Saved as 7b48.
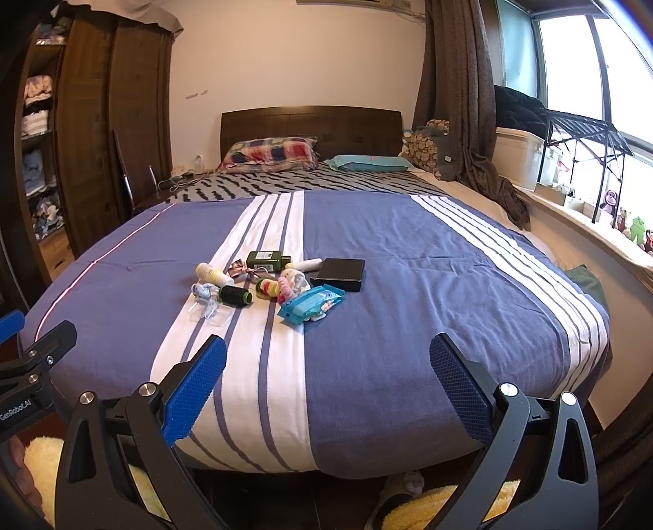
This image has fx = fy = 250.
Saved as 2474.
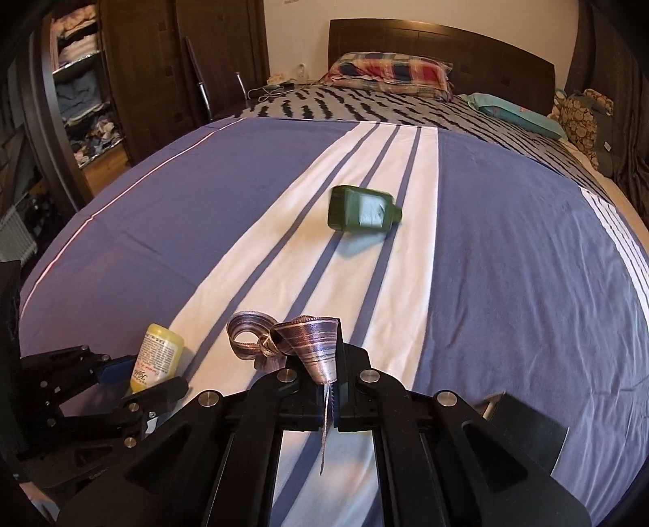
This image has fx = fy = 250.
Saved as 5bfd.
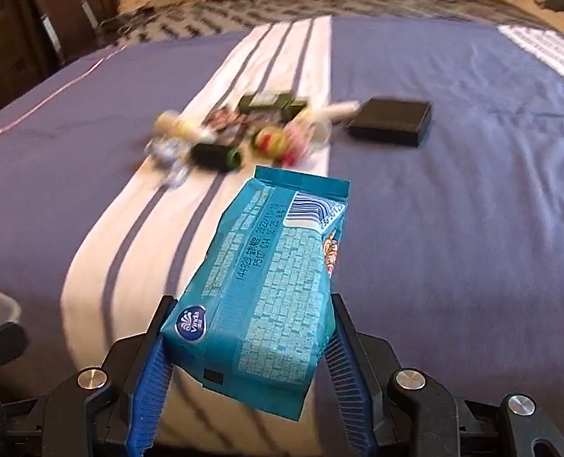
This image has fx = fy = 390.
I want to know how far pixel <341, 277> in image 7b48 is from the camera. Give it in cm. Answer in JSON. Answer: {"estimate_cm": 39.8}
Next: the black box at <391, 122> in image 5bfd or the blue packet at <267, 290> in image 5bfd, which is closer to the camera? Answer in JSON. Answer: {"estimate": "blue packet"}
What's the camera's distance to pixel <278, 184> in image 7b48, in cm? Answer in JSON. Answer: {"estimate_cm": 122.4}
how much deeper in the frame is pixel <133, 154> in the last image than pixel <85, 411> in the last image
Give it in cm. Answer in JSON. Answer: {"estimate_cm": 36.4}
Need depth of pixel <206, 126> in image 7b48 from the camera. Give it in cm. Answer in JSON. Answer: {"estimate_cm": 172.7}
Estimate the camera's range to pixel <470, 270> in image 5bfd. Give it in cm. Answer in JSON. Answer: {"estimate_cm": 23.7}
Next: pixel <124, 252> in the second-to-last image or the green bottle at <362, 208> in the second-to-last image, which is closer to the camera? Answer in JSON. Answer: {"estimate": "green bottle at <362, 208> in the second-to-last image"}
